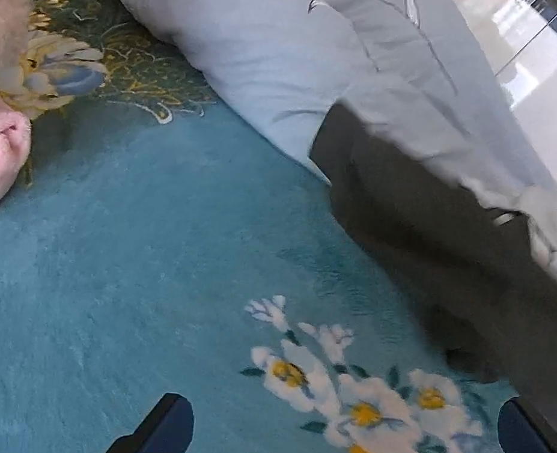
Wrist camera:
[request] Judging from the image, how far is the spot at pixel (158,444) from the spot at pixel (182,435) (centimetres)? Leave out the unit.
[reply] 1.6
[request] Does the gap between the lens and the spot at pixel (169,278) exceed 55 centimetres?
[reply] no
[request] Give me the depth of the teal flowered blanket located at (107,298). (Unit: centimetres) Leave out the unit. Don't guess: give N/A if it isn't shown.
[reply] 21.5
[request] Tell me if the pale blue flowered quilt located at (311,33) is farther away than the spot at pixel (282,444). Don't guess: give N/A if it isn't shown.
[reply] yes
